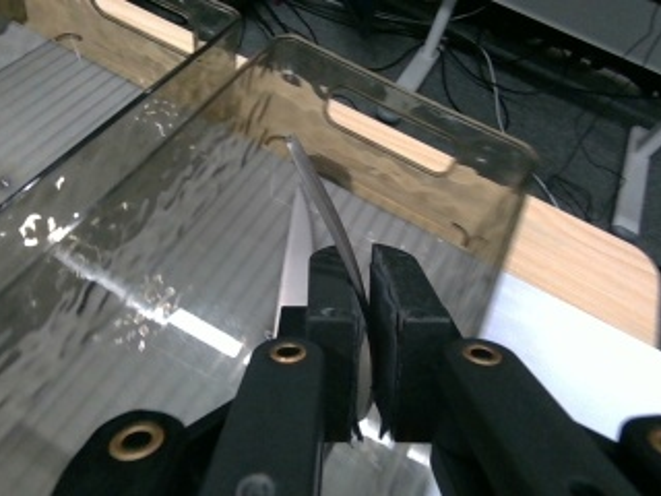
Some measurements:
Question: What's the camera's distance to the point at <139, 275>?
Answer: 225 millimetres

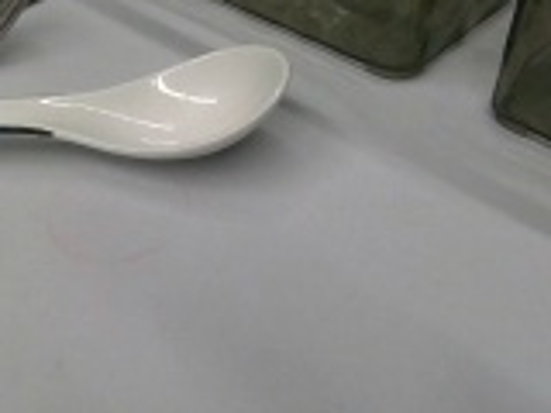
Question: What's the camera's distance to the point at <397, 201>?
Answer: 203 millimetres

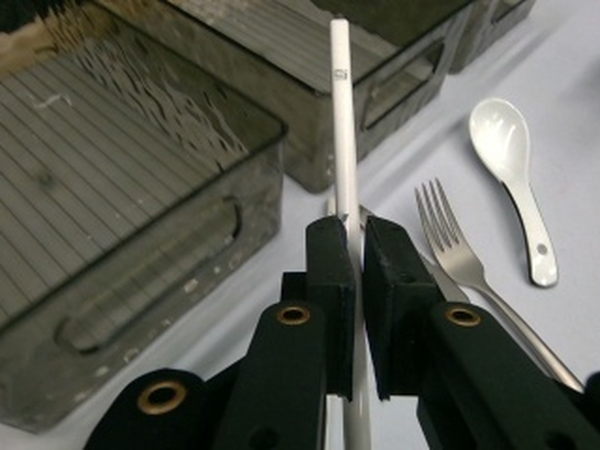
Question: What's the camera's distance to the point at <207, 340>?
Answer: 203 millimetres

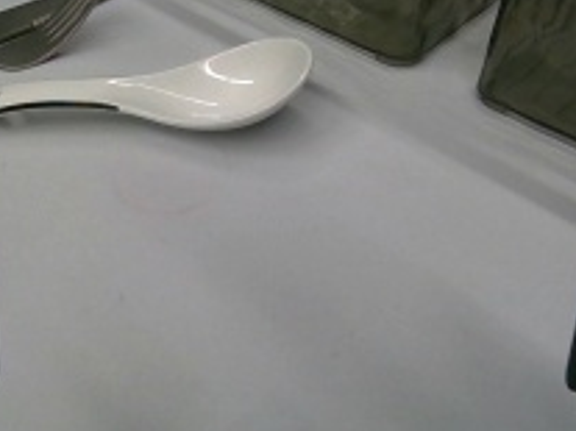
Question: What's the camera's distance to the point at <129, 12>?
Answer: 265 millimetres

